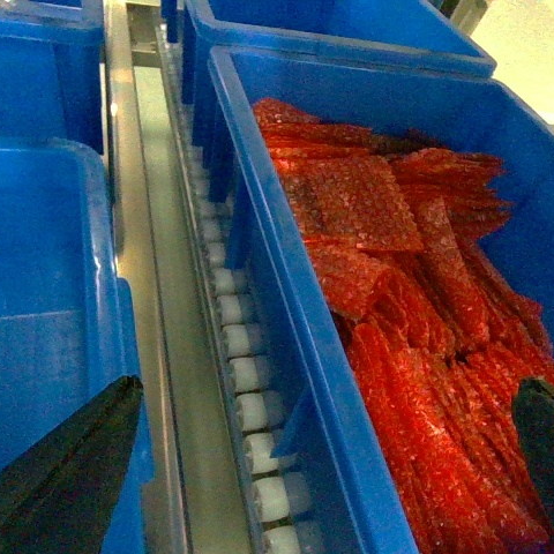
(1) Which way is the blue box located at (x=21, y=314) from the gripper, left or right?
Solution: Left
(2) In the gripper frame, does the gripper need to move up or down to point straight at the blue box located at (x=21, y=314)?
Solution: Down
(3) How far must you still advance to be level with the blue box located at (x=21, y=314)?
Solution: 21.8 centimetres
